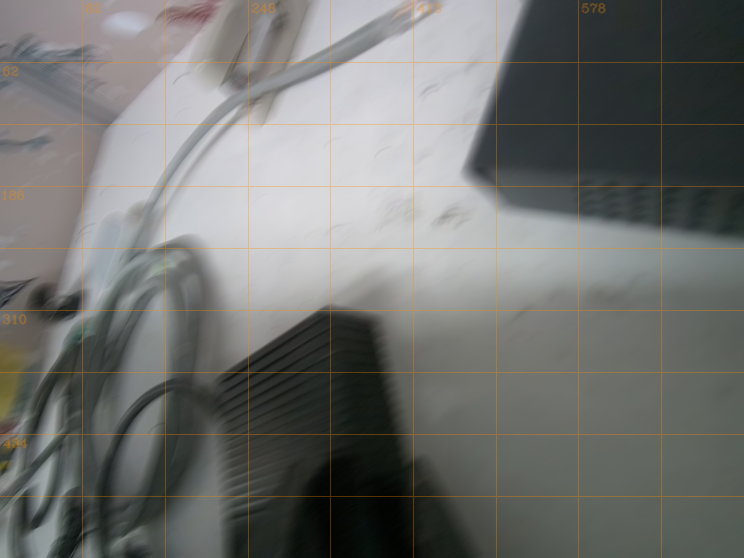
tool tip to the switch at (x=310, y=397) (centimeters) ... 2.5
